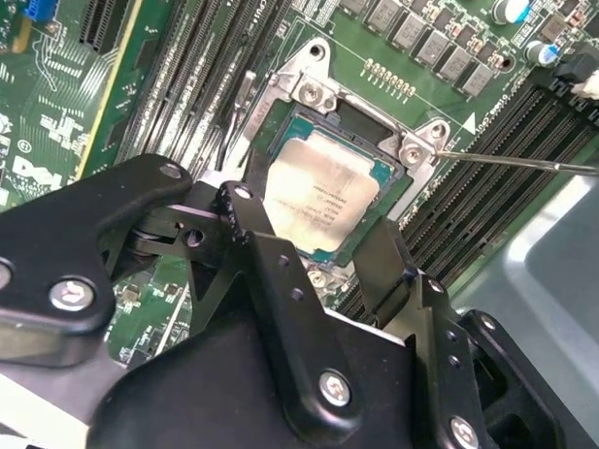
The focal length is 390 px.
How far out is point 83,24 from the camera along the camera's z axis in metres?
0.12

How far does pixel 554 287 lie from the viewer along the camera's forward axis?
153mm

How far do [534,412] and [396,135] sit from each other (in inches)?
3.99

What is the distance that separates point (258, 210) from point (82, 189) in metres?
0.04

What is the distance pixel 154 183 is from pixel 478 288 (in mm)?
157

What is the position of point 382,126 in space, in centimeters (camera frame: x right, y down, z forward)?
(3.2, -3.8, 14.9)

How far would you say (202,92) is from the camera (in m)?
0.14

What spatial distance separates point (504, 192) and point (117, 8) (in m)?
0.16

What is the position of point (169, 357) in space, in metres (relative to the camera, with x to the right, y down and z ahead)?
(-0.021, 0.021, 0.061)

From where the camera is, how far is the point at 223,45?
0.13 metres

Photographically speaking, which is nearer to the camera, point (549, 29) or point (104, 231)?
point (104, 231)

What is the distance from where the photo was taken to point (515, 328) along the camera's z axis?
158 mm

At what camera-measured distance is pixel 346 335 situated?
0.277 ft

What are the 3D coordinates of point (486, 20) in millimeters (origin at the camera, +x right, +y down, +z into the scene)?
(65, -71, 133)

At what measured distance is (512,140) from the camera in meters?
0.15

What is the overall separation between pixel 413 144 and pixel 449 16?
4.5cm

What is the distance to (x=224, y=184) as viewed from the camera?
113 mm

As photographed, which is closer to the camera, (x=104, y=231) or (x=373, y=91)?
(x=104, y=231)

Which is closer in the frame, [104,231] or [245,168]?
[104,231]

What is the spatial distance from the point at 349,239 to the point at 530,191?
8.0 cm

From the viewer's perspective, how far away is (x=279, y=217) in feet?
0.53
